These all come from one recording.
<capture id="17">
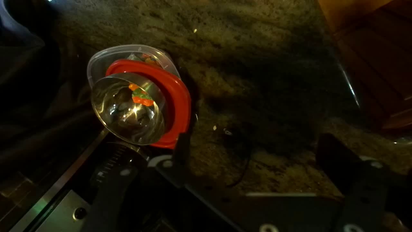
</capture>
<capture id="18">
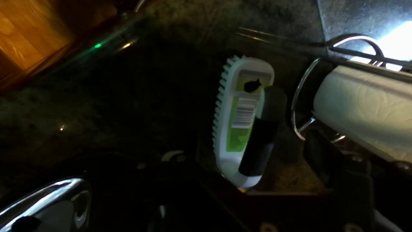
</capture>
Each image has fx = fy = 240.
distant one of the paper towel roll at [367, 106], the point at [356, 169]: the paper towel roll at [367, 106]
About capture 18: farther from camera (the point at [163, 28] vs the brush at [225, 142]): the brush at [225, 142]
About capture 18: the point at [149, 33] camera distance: 17.5 centimeters
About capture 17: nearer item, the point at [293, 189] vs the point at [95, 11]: the point at [95, 11]
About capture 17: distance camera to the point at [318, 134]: 47.1 centimeters
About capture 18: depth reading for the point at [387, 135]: 18.8 centimeters
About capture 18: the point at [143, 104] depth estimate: 19.6 centimeters
